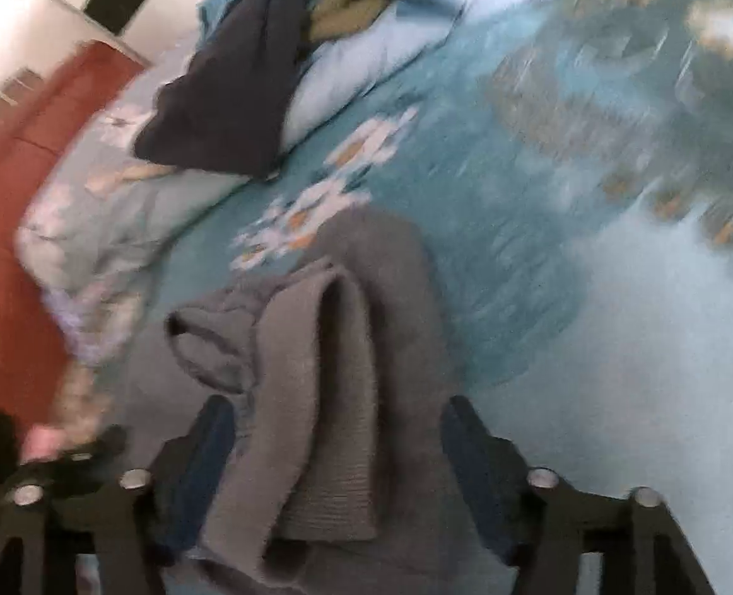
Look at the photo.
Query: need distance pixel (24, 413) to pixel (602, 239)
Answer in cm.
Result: 104 cm
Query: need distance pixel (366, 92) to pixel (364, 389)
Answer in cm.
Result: 32 cm
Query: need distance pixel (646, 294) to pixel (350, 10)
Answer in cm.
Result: 39 cm
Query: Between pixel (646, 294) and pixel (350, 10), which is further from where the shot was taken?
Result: Pixel (350, 10)
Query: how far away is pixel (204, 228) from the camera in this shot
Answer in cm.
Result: 49 cm
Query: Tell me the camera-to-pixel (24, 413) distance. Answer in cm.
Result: 61 cm
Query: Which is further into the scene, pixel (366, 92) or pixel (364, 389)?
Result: Pixel (366, 92)
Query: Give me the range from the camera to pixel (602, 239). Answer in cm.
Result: 14 cm
